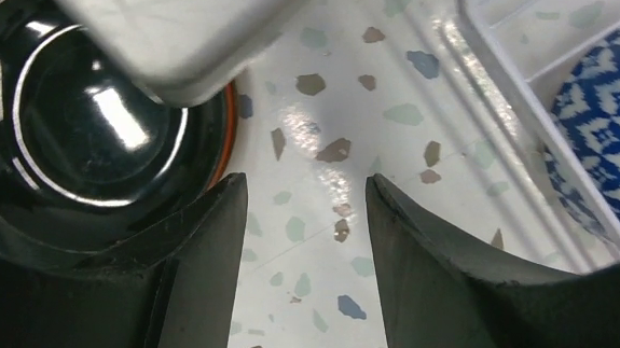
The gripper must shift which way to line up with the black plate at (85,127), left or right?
The black plate at (85,127)? left.
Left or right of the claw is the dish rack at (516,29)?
I'm going with right.
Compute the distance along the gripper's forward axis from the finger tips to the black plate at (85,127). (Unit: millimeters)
Roughly 75 millimeters.
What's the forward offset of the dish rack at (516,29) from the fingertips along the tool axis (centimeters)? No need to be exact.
Looks like 9 centimeters.
